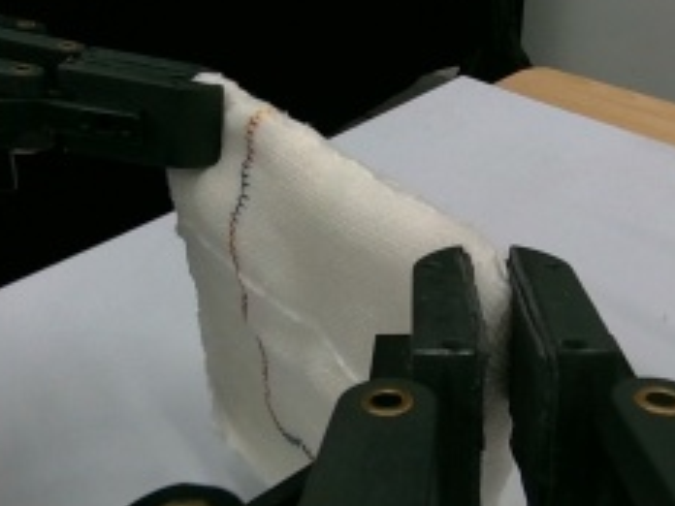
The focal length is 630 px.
**Question:** Which one's further back, the spot at 365,309 or the spot at 80,341?
1) the spot at 80,341
2) the spot at 365,309
**Answer:** 1

**Question:** Say the depth of the cloth at pixel 312,289.
1) 158 millimetres
2) 86 millimetres
3) 291 millimetres
4) 535 millimetres
**Answer:** 1

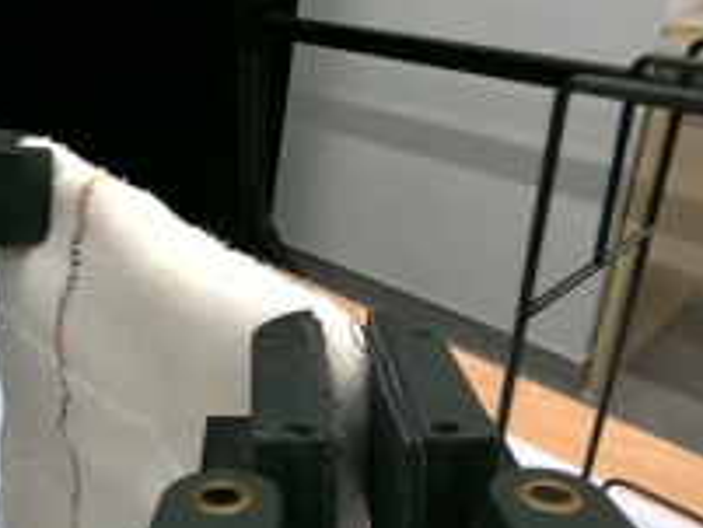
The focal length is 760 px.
**Question:** Which one's further back, the spot at 536,33 or the fabric at pixel 131,361?
1) the fabric at pixel 131,361
2) the spot at 536,33
**Answer:** 2

**Question:** Say the depth of the spot at 480,201.
1) 7172 millimetres
2) 1656 millimetres
3) 3446 millimetres
**Answer:** 2

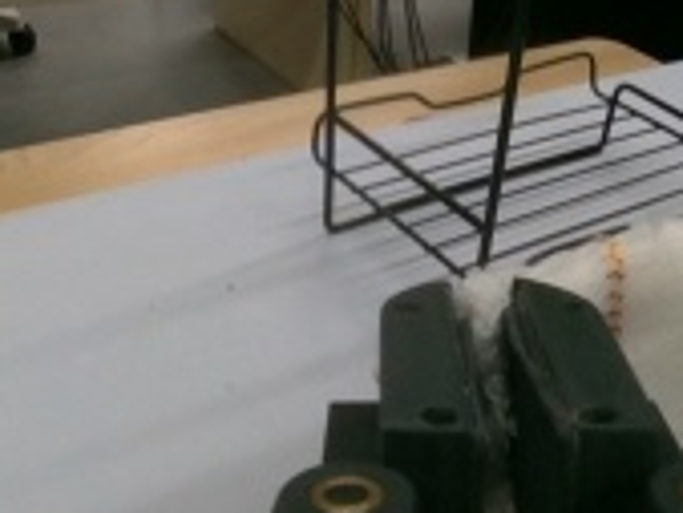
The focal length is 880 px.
**Question:** Which one's further back, the spot at 175,103 or the spot at 482,325?
1) the spot at 175,103
2) the spot at 482,325
**Answer:** 1

**Question:** Say the depth of the spot at 107,119.
1) 1813 millimetres
2) 991 millimetres
**Answer:** 1

